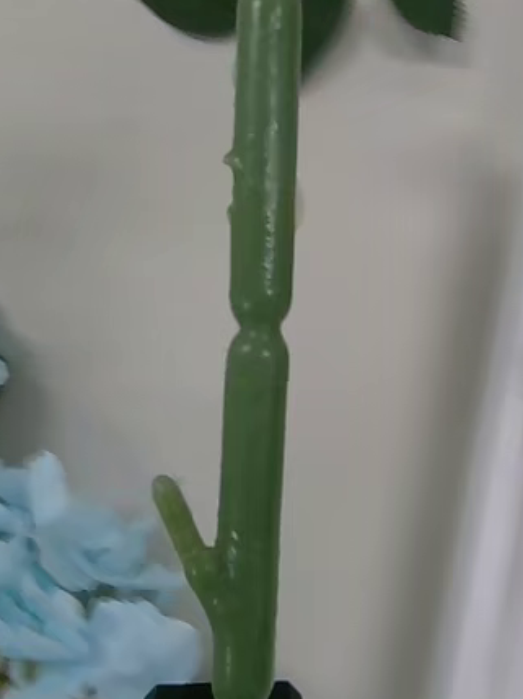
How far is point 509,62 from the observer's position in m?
0.295

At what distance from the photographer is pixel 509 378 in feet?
0.820

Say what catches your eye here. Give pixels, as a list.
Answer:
- thick green flower stem (248, 349)

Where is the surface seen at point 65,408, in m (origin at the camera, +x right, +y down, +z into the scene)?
(-0.100, 0.030, 0.320)

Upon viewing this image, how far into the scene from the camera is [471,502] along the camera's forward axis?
25.1 centimetres

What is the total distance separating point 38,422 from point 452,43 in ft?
0.877

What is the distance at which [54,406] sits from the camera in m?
0.322

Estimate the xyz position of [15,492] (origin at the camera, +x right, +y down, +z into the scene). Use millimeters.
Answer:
(-105, 61, 263)

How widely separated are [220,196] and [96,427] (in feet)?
0.426

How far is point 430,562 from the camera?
0.282 m

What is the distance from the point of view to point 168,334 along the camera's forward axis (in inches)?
12.34

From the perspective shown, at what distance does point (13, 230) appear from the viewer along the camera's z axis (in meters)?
0.335

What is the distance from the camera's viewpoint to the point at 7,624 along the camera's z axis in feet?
0.806

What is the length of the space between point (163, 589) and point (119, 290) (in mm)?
146

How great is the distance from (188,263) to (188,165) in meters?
0.049
